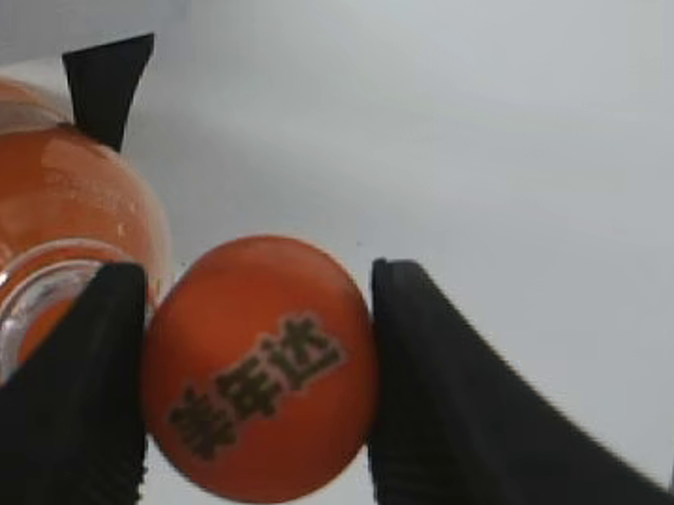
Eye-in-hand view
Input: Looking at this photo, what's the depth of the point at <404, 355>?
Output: roughly 9.9 cm
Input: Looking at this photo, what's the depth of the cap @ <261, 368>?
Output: roughly 10.5 cm
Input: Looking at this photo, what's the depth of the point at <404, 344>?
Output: roughly 9.9 cm
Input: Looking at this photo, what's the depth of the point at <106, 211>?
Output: roughly 18.7 cm
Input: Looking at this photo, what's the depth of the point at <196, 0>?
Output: roughly 37.6 cm
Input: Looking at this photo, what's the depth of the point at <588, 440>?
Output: roughly 8.4 cm
